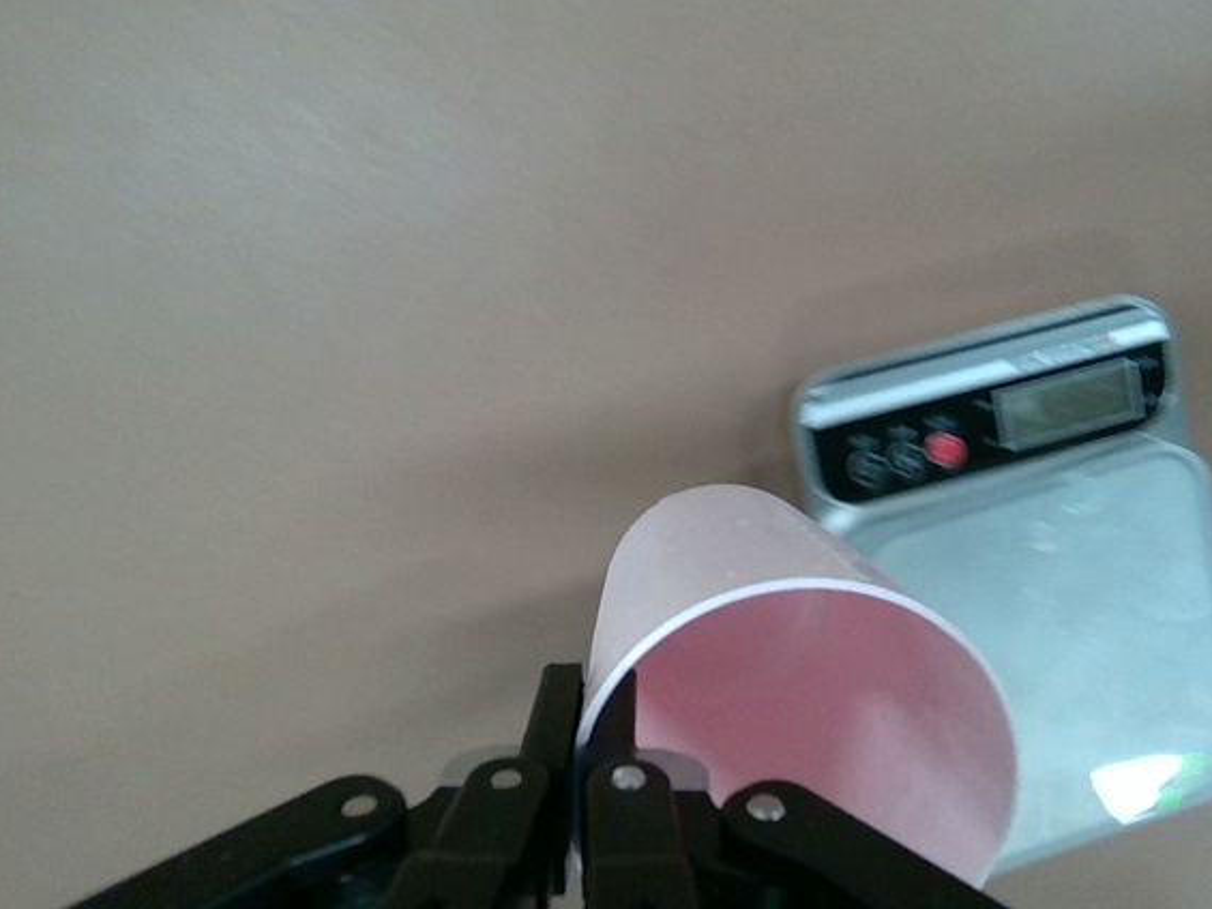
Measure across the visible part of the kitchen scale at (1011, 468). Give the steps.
Actual size ≈ 20.0 cm
Edge pixels: (967, 336), (1101, 835)
Size in the image = √((1101 − 967)² + (835 − 336)²) = 517 px
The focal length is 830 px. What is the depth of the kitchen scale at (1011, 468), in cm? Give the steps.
Depth = focal length × actual size / size in the image = 830 × 20.0 / 517 = 32.1 cm
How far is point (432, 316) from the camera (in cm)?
28.7
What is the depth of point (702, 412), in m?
0.306
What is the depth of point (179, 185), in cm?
27.0
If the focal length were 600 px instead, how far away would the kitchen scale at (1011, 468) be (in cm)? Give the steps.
Depth = focal length × actual size / size in the image = 600 × 20.0 / 517 = 23.2 cm
